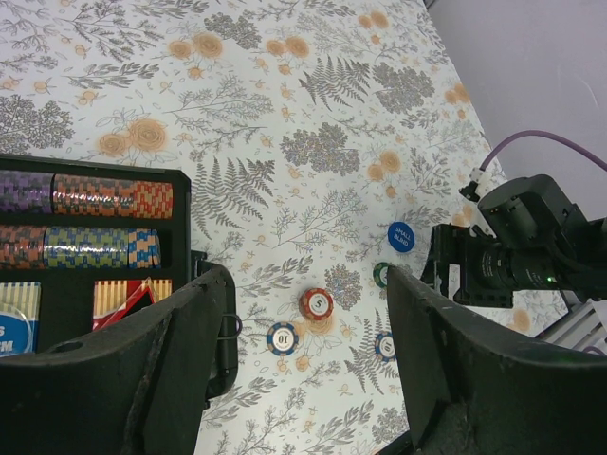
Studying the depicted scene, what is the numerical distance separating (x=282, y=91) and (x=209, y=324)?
0.493m

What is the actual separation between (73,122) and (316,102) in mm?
331

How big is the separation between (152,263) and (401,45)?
62.0 centimetres

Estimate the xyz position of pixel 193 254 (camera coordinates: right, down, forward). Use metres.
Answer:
(-0.120, 0.027, 0.385)

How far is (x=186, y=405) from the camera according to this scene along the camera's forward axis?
10.3 centimetres

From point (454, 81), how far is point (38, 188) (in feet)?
2.410

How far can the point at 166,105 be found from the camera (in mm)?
473

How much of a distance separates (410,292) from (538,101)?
0.756 m

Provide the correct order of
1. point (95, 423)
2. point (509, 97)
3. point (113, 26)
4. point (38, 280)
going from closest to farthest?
point (95, 423)
point (38, 280)
point (113, 26)
point (509, 97)

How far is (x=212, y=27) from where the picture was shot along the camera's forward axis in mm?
537

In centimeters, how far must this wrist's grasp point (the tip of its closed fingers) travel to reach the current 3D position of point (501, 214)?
29.5

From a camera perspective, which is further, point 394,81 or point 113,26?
point 394,81

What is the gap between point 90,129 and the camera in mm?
426

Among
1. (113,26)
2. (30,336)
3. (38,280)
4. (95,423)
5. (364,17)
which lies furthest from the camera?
(364,17)

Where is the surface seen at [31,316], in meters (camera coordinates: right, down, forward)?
(-0.230, 0.073, 0.305)

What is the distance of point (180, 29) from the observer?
20.21 inches

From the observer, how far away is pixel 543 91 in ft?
2.250

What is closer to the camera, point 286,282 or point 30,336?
point 30,336

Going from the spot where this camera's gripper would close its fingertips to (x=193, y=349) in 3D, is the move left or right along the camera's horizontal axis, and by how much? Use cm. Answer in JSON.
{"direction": "left", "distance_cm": 3.2}

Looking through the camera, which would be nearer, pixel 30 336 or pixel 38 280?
pixel 30 336

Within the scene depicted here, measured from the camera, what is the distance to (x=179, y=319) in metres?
0.097

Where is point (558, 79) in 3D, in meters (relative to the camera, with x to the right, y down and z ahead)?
(0.449, -0.269, 0.662)

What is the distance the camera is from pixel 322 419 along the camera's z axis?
444 mm

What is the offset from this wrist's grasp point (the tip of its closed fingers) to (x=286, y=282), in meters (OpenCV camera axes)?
(-0.026, 0.050, 0.325)

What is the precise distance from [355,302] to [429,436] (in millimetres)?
414

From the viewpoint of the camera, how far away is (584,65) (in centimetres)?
62.5

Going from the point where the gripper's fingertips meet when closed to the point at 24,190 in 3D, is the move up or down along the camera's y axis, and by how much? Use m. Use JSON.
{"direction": "up", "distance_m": 0.054}
